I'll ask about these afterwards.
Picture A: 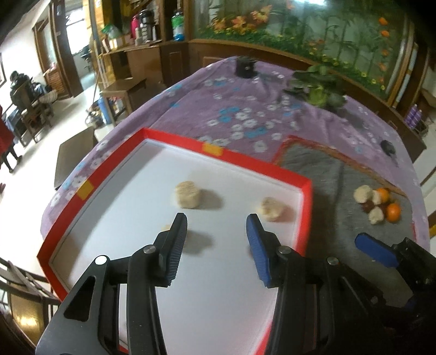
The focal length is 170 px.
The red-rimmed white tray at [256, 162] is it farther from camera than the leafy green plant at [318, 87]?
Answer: no
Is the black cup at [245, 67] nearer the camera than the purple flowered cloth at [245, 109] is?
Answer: no
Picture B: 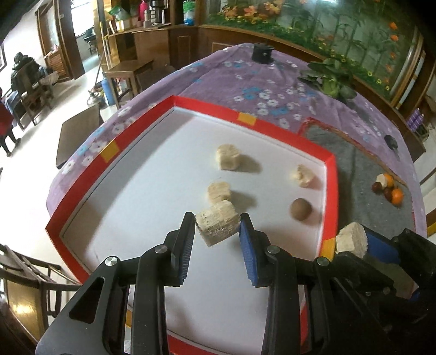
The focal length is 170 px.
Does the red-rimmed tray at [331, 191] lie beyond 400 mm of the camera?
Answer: no
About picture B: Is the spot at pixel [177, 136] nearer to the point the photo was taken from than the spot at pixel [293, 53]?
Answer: yes
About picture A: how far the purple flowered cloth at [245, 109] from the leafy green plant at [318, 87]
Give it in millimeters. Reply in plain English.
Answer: The direct distance between the purple flowered cloth at [245, 109] and the leafy green plant at [318, 87] works out to 217 mm.
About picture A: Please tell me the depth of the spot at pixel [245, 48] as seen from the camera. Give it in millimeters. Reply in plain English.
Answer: From the look of it, the spot at pixel [245, 48] is 961 mm from the camera.
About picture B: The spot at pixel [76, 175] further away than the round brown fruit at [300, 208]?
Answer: yes
